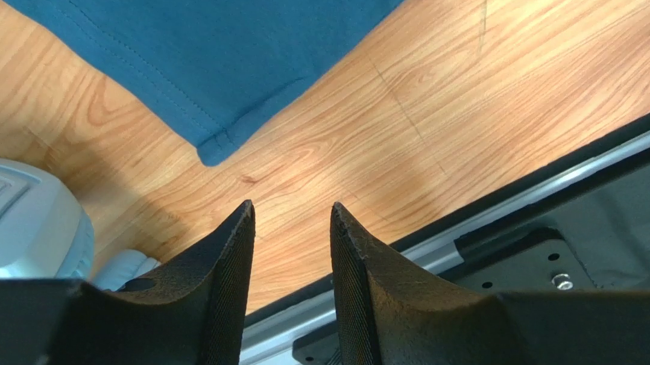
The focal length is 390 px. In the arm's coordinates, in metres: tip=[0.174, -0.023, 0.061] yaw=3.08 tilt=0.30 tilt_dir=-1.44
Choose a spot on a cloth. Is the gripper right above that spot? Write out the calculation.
Cloth: pixel (214, 22)
Where the gripper would land: (299, 136)
Offset right in the picture ≈ -0.037 m
Offset up in the picture ≈ 0.056 m
Picture right, in the arm's axes = (cos(yaw), sin(yaw)) = (cos(3.08), sin(3.08)) = (-0.998, 0.062)
Picture up, in the arm's axes = (-sin(yaw), cos(yaw)) = (-0.062, -0.998)
Move = offset right × picture right + offset up × picture up = -0.037 × (-0.998, 0.062) + 0.056 × (-0.062, -0.998) = (0.033, -0.058) m
Goal = tip + move = (0.174, -0.023) + (0.033, -0.058) = (0.207, -0.081) m
Length of the move = √(0.033² + (-0.058)²) = 0.067 m
Lined up (within 0.02 m)? 0.067 ≥ 0.02, so no
